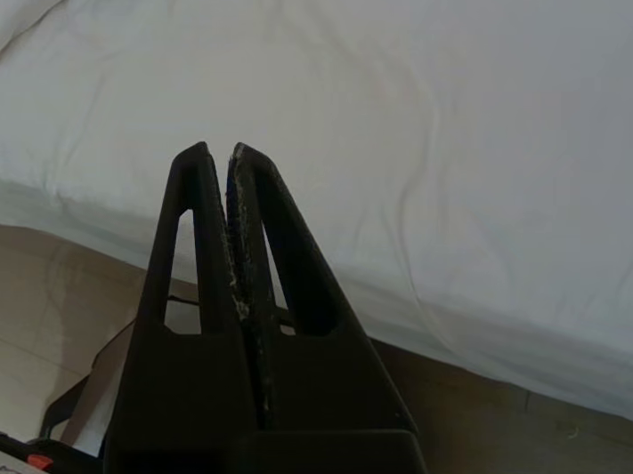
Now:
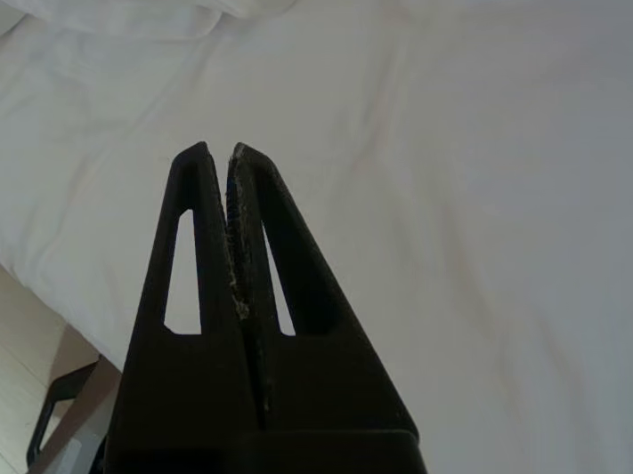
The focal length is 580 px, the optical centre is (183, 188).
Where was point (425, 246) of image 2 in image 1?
[317, 42]
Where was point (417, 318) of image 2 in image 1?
[321, 78]
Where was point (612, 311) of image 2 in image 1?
[413, 34]
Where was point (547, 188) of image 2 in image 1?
out of view
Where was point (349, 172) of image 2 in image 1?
[269, 22]
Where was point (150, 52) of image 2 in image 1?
[140, 1]
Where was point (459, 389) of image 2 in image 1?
[351, 103]
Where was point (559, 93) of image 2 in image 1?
out of view
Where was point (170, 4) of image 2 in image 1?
out of view
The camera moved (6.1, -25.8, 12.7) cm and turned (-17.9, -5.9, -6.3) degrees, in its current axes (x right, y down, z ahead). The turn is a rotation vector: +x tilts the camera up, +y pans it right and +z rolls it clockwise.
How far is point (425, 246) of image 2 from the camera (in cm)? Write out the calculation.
Same point in image 1: (317, 42)
Lens distortion: small
Without the rotation = (317, 42) rotated by (17.9, 5.9, 6.3) degrees = (436, -161)
Disparity in y = -161 - 246 = -407 px
Pixels from centre = -161 - 188 = -349 px
Depth = (focal length * move down - pixels from centre * move ahead) / disparity = (580 * (-25.8) - (-349) * 12.7) / (-407) = (-14964 - (-4432.3)) / (-407) = -10531.7 / (-407) = 25.9 cm
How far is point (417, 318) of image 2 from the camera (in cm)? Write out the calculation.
Same point in image 1: (321, 78)
Lens distortion: small
Without the rotation = (321, 78) rotated by (17.9, 5.9, 6.3) degrees = (431, -113)
Disparity in y = -113 - 318 = -431 px
Pixels from centre = -113 - 188 = -301 px
Depth = (focal length * move down - pixels from centre * move ahead) / disparity = (580 * (-25.8) - (-301) * 12.7) / (-431) = (-14964 - (-3822.7)) / (-431) = -11141.3 / (-431) = 25.8 cm
